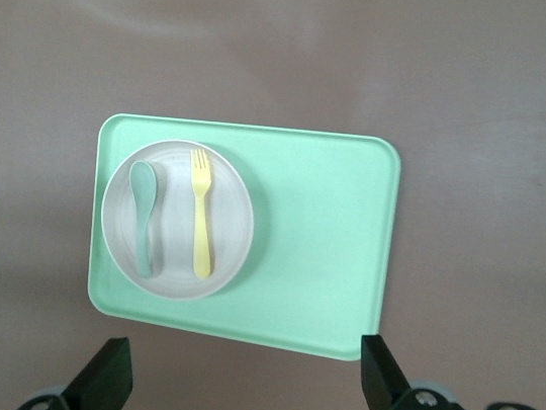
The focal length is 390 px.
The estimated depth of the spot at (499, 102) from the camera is 17 in.
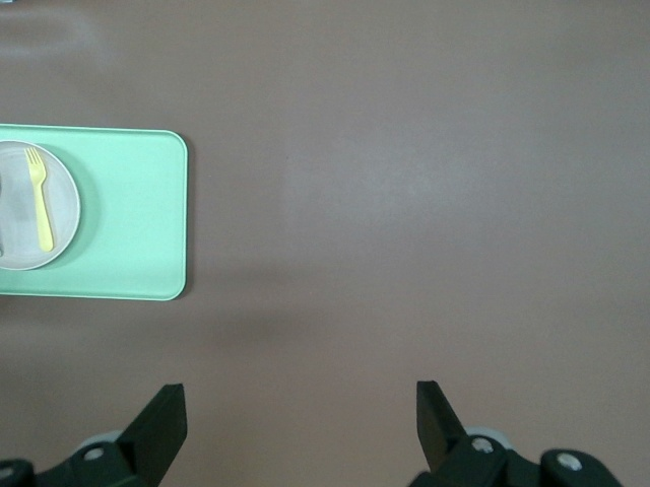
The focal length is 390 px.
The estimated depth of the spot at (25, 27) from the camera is 24 in.
